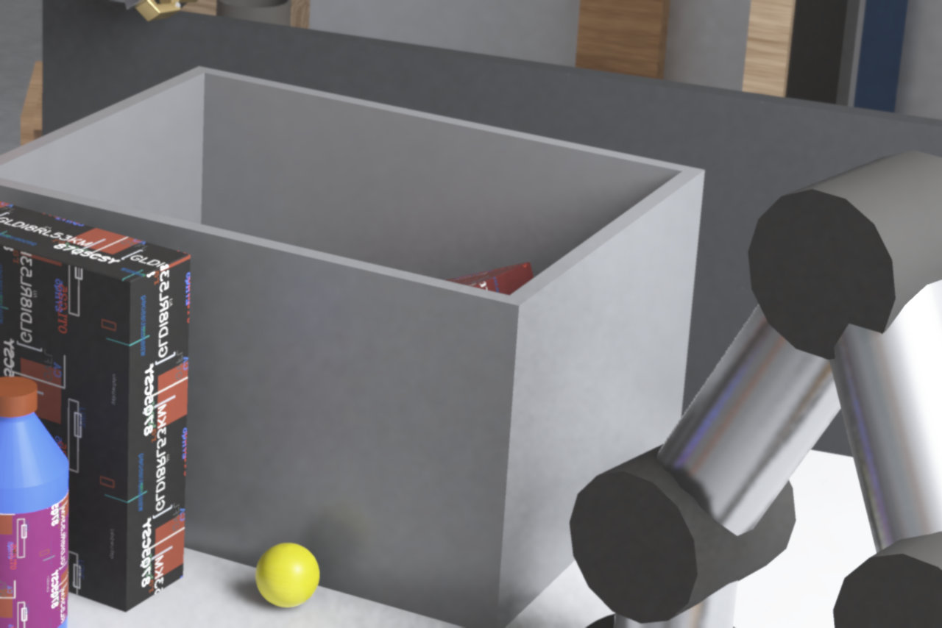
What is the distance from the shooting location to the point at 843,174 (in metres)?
1.427

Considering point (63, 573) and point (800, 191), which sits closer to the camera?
point (800, 191)

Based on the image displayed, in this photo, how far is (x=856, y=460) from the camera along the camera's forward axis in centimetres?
139.4

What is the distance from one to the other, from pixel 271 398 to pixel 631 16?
335.6 centimetres

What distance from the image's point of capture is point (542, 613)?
170.8 centimetres

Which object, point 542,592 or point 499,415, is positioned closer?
point 499,415

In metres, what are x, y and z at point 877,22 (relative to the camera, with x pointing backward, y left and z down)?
(-4.663, -0.697, -0.500)

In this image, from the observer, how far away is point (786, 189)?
7.445ft

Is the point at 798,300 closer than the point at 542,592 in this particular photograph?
Yes

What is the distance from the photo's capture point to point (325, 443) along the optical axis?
1688 mm

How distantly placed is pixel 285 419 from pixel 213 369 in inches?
2.24

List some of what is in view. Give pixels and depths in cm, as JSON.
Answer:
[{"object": "ball", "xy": [287, 575], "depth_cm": 167.3}]

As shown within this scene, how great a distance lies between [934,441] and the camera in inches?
53.57

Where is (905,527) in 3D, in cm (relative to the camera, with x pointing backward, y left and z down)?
(-135.4, -21.6, 10.6)

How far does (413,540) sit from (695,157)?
2.288 feet

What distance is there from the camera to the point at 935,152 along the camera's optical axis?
2.221m

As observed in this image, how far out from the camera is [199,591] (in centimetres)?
170.8

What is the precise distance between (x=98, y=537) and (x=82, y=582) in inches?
1.44
